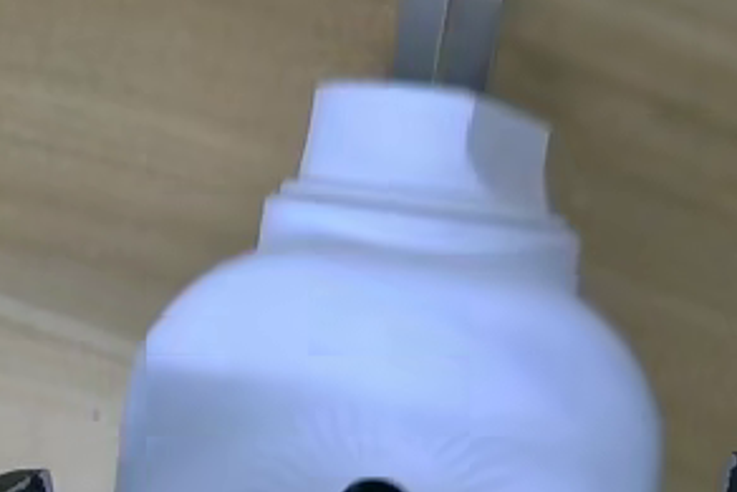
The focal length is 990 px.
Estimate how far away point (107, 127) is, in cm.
13.8
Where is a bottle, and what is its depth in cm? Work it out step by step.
Pixel: (389, 465)
Edges: (157, 321), (653, 404)
Apparent span = √((653 − 157)² + (404 − 321)²) = 503 px
True span ≈ 4.8 cm
Depth = focal length × true span / apparent span = 990 × 4.8 / 503 = 9.4 cm
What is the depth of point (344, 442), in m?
0.09
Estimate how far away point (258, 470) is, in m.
0.09
